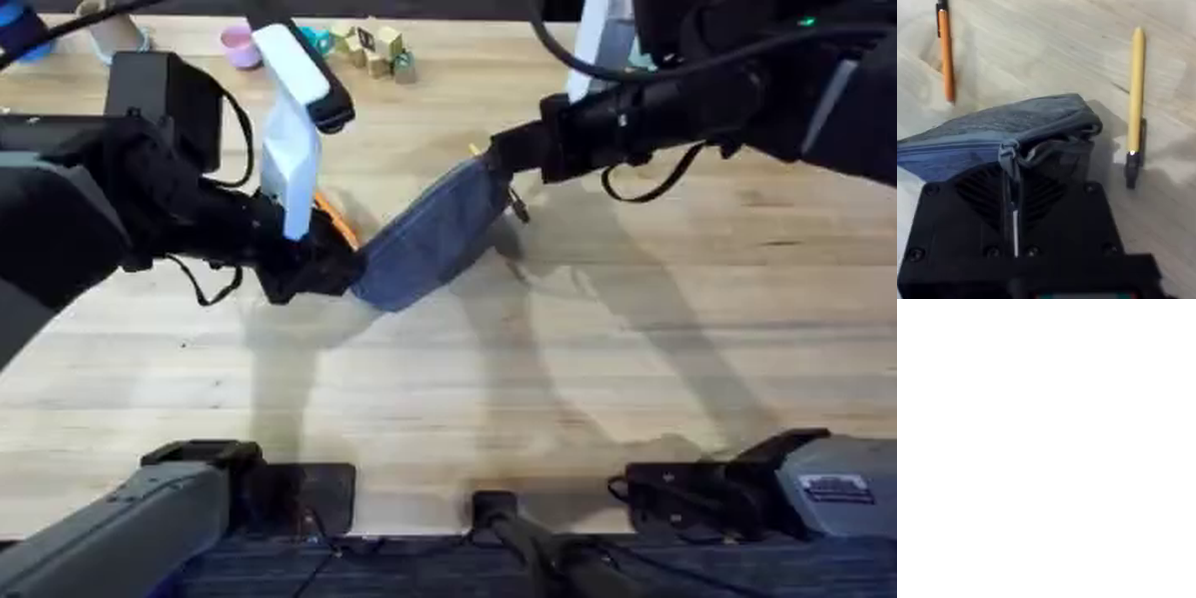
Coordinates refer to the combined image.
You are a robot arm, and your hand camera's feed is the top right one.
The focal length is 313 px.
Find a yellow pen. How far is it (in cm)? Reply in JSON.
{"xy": [1134, 103], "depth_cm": 28.1}
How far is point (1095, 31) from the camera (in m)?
0.307
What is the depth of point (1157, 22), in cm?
28.2
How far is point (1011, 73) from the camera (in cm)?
34.8
